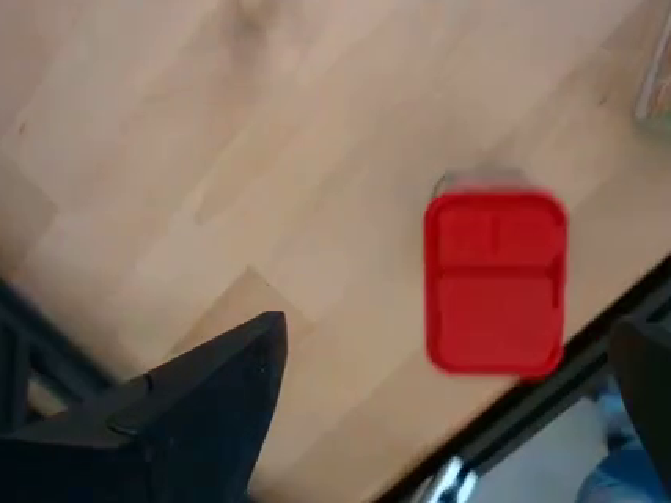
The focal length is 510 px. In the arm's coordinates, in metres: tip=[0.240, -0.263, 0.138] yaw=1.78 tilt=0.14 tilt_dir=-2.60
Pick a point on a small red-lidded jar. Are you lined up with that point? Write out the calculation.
Small red-lidded jar: pixel (497, 223)
Where the gripper would land: (438, 263)
Offset right in the picture ≈ 0.019 m
Offset up in the picture ≈ 0.013 m
Picture right, in the arm's axes = (cos(yaw), sin(yaw)) = (cos(1.78), sin(1.78)) = (-0.208, 0.978)
Picture up, in the arm's axes = (-sin(yaw), cos(yaw)) = (-0.978, -0.208)
Move = offset right · picture right + offset up · picture up = 0.019 · (-0.208, 0.978) + 0.013 · (-0.978, -0.208) = (-0.017, 0.016) m
Target = tip + move = (0.240, -0.263) + (-0.017, 0.016) = (0.223, -0.247) m
Length of the move = √((-0.017)² + 0.016²) = 0.023 m
Lined up (within 0.02 m)? 0.023 ≥ 0.02, so no
